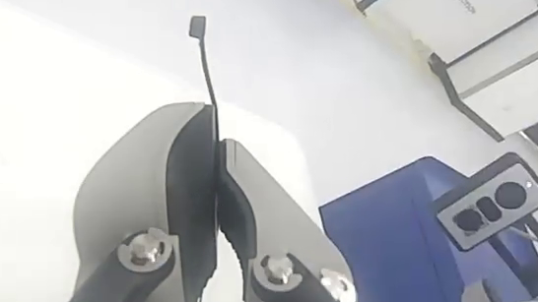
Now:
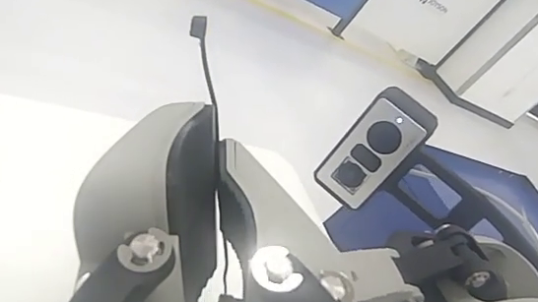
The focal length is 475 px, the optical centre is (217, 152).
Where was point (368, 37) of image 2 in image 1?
[390, 20]
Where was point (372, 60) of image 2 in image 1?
[391, 45]
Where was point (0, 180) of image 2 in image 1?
[24, 112]
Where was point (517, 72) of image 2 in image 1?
[524, 89]
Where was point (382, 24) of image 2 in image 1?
[408, 9]
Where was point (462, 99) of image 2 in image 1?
[463, 104]
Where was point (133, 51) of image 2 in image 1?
out of view
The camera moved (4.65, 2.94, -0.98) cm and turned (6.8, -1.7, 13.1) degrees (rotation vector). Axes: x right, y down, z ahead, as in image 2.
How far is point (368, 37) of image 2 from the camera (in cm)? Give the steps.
In image 1: (390, 20)
Lens distortion: small
With the camera's turn undone = (390, 20) rotated by (-6.8, 1.7, -13.1) degrees = (373, 41)
Parallax in x = 373 - 368 = 5 px, too small to triangulate
Depth ≈ 446.5 cm
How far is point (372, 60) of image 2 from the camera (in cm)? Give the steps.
In image 1: (391, 45)
Lens distortion: small
With the camera's turn undone = (391, 45) rotated by (-6.8, 1.7, -13.1) degrees = (380, 64)
Parallax in x = 380 - 372 = 8 px, too small to triangulate
Depth ≈ 432.2 cm
